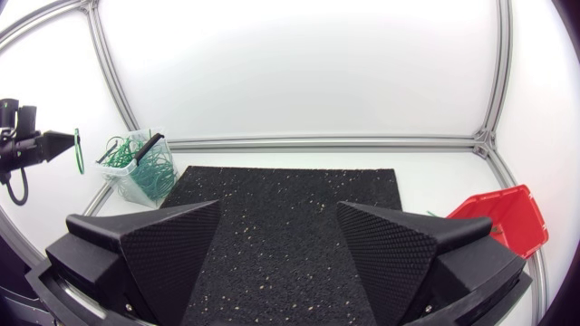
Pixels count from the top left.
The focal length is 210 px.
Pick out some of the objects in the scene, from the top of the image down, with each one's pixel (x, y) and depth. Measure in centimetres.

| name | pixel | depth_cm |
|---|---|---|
| clear plastic bin | [149, 181] | 46.4 |
| black speckled rubber mat | [278, 254] | 34.6 |

